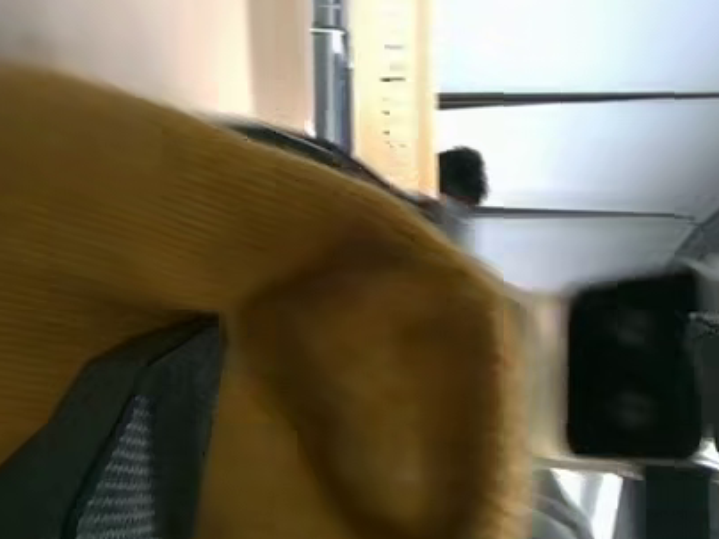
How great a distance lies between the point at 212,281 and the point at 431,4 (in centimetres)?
33.9

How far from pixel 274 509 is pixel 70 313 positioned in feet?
0.123

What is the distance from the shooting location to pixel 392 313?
96 mm

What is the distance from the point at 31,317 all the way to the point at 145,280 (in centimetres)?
1.6

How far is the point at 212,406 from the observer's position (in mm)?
95

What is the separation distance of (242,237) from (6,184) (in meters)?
0.031

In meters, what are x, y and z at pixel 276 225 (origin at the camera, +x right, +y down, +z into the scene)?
(-0.011, -0.006, 0.092)

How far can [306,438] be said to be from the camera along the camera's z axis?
10.0cm

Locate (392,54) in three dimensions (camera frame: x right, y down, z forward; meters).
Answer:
(0.020, -0.125, 0.408)

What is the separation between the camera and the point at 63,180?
9.2 centimetres

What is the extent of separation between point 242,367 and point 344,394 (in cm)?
1.5

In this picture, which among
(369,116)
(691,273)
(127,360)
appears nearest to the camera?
(127,360)

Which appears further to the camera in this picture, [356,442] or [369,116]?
[369,116]

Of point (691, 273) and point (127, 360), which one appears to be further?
point (691, 273)

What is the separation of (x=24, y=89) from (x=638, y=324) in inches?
5.29

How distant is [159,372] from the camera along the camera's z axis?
7.6 cm

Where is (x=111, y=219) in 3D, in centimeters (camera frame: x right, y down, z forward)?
(-3.1, -0.6, 9.0)

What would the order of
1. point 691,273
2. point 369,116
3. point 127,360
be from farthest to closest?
1. point 369,116
2. point 691,273
3. point 127,360

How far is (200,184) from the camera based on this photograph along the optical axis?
88 mm

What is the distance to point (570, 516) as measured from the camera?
253mm

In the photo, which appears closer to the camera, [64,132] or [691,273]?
[64,132]

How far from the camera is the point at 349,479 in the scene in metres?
0.097

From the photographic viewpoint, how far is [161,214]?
0.090m
